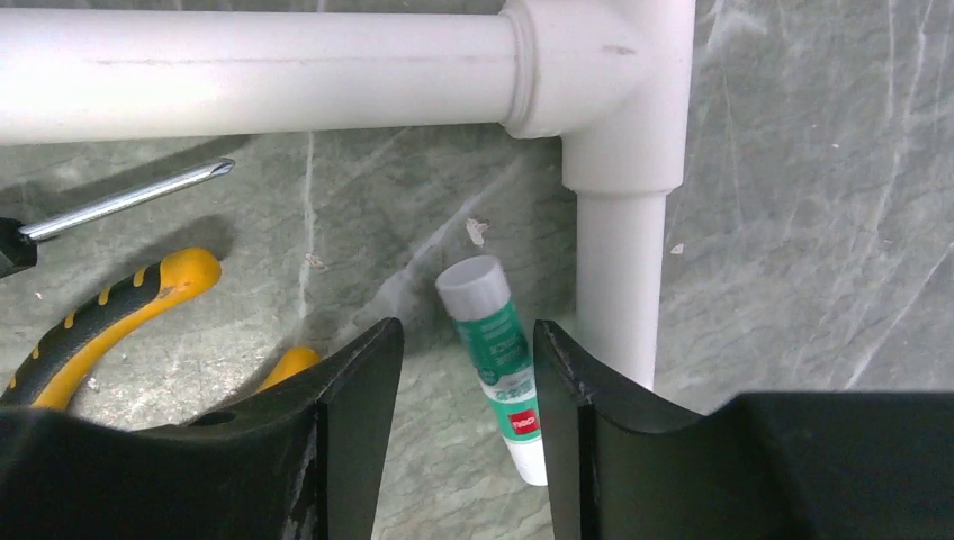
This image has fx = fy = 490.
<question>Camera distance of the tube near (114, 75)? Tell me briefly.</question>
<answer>The camera depth at the tube near (114, 75) is 0.096 m.</answer>
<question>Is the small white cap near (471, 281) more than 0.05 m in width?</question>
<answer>No</answer>
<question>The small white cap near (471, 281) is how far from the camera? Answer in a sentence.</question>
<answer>The depth of the small white cap near (471, 281) is 0.133 m.</answer>
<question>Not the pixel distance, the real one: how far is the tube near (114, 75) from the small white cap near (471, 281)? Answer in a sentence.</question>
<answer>The tube near (114, 75) and the small white cap near (471, 281) sit about 0.090 m from each other.</answer>
